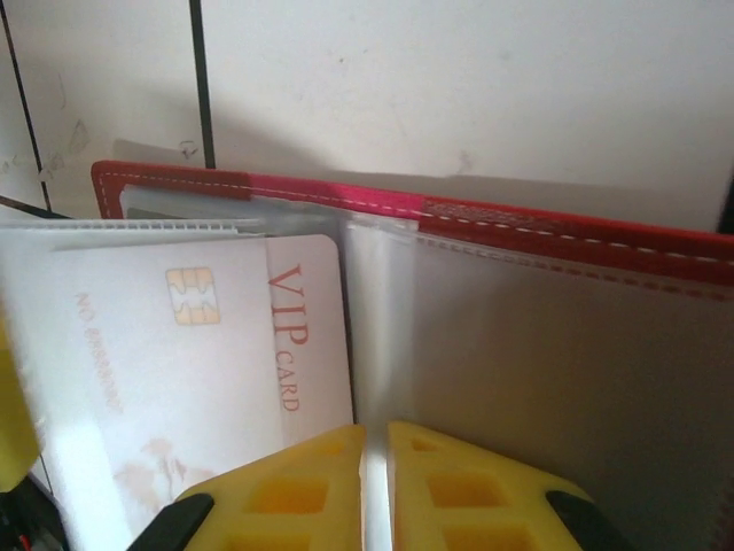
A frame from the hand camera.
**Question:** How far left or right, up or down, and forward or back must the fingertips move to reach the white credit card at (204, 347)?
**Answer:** left: 1.3 inches, up: 1.0 inches, forward: 0.0 inches

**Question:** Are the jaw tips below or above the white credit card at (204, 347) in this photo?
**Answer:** below

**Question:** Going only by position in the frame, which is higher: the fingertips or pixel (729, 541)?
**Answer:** the fingertips

